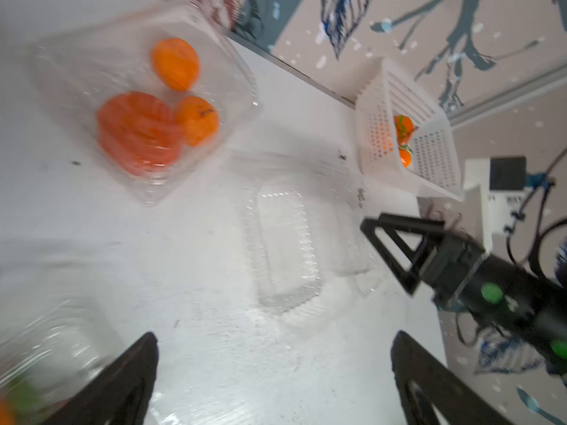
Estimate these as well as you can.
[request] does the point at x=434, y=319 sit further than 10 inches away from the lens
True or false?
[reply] true
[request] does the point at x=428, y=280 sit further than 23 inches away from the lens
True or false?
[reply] false
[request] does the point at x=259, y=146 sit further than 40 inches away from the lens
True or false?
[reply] false
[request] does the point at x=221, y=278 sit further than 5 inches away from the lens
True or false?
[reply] true
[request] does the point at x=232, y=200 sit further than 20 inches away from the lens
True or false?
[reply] false
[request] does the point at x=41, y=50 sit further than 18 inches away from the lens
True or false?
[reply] false
